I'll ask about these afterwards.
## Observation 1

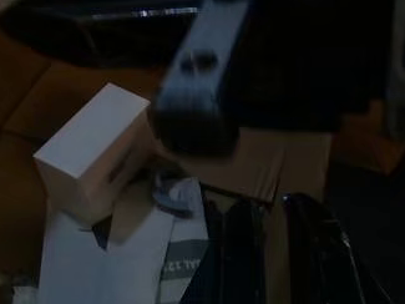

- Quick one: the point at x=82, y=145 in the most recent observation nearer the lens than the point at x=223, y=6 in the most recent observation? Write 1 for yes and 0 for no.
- 0
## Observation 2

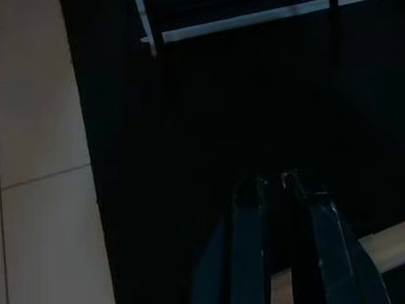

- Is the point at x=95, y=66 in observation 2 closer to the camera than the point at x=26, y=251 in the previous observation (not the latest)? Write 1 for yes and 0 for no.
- 0
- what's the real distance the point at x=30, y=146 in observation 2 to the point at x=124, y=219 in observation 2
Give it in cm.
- 25.8 cm
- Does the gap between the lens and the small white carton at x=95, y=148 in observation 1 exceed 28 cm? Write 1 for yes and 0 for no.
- 1
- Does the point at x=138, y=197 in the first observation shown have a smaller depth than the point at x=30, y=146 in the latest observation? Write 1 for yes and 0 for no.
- 1
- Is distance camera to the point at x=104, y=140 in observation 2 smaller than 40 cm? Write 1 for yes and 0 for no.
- 0
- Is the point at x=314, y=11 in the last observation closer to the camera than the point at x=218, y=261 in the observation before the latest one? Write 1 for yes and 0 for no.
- 0
